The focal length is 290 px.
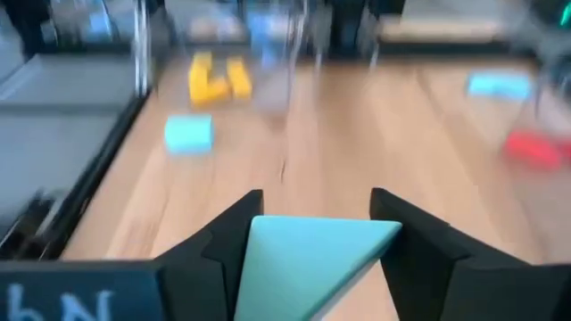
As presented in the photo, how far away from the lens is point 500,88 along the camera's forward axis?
523 mm

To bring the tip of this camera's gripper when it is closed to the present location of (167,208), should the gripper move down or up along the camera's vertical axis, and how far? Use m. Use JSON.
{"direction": "down", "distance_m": 0.040}

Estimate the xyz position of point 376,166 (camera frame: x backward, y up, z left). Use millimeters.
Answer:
(-390, -11, -126)

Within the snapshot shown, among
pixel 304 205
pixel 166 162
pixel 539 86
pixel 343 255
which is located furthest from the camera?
pixel 539 86

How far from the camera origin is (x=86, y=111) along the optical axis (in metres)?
0.464

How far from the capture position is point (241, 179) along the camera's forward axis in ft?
1.215

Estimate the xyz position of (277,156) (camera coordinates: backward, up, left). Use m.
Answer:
(-0.400, 0.002, 0.008)

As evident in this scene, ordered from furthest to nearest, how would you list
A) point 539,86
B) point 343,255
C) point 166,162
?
point 539,86
point 166,162
point 343,255

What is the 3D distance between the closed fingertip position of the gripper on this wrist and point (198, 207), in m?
0.258

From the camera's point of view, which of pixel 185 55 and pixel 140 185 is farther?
pixel 185 55

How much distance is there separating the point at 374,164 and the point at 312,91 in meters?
0.191

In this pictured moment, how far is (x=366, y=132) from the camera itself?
44.0 cm

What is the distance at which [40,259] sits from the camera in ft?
0.940

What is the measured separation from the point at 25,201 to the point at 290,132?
1.122 feet

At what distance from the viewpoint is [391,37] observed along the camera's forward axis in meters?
0.638

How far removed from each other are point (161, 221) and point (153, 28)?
13.45 inches

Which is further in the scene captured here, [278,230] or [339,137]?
[339,137]

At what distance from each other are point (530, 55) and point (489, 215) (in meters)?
0.464

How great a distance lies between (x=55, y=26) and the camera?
1.825 feet

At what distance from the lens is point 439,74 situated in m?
0.564

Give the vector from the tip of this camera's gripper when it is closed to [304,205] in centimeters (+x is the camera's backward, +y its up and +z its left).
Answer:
(-23.5, -3.8, -1.4)

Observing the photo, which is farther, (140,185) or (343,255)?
(140,185)

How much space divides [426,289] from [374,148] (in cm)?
35.8

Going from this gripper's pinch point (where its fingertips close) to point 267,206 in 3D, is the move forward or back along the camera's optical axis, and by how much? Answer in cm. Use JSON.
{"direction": "forward", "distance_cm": 23.3}

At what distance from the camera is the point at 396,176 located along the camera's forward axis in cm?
37.8

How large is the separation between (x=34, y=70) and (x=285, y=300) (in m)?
0.715

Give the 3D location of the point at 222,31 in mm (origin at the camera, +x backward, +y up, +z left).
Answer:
(-552, 242, 117)
